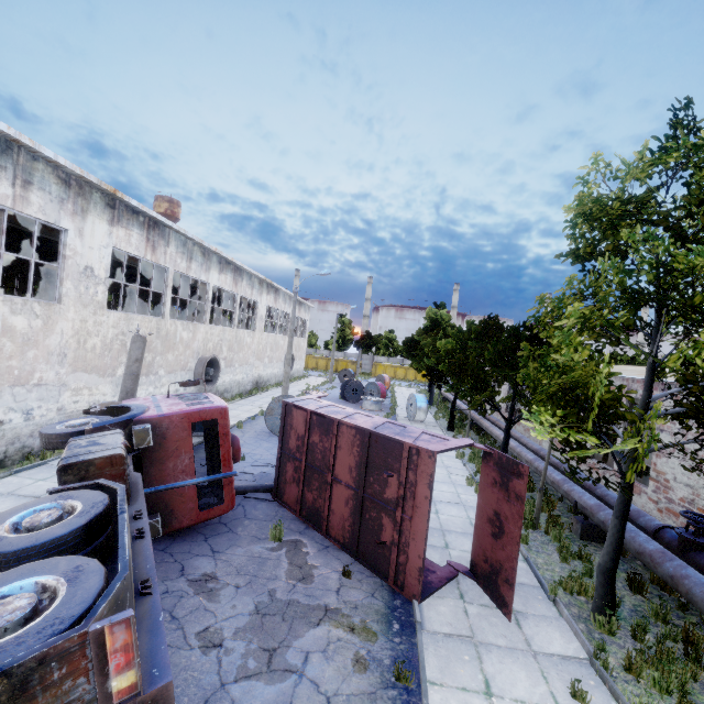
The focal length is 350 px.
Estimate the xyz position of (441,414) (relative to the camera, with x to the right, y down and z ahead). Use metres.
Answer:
(7.86, 5.45, 30.86)

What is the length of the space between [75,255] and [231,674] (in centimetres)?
1388

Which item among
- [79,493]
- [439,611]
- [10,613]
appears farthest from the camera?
[439,611]

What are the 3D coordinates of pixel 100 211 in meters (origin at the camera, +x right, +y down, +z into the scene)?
(-9.71, -5.42, 13.59)

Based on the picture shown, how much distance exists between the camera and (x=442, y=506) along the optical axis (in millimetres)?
11875

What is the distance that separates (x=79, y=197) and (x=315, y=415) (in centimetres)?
1178

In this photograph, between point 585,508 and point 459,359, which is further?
point 459,359

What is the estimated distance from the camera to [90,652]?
2521 millimetres

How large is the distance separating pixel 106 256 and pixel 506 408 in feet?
90.2

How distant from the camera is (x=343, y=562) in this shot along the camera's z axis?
26.9ft

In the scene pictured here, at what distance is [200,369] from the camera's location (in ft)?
70.0

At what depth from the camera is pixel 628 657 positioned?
599 centimetres

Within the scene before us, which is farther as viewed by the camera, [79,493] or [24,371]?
[24,371]

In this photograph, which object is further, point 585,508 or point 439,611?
point 585,508

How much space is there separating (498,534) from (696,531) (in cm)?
497

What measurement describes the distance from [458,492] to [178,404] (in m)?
10.3

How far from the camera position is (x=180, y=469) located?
8.22 m

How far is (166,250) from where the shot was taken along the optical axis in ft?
57.9

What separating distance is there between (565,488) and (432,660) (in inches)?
322

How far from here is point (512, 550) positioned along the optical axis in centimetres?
690

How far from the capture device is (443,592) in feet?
24.8

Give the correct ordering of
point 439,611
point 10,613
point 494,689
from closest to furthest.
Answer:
point 10,613 < point 494,689 < point 439,611

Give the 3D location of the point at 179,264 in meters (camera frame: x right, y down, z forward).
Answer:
(-9.22, -4.68, 18.84)
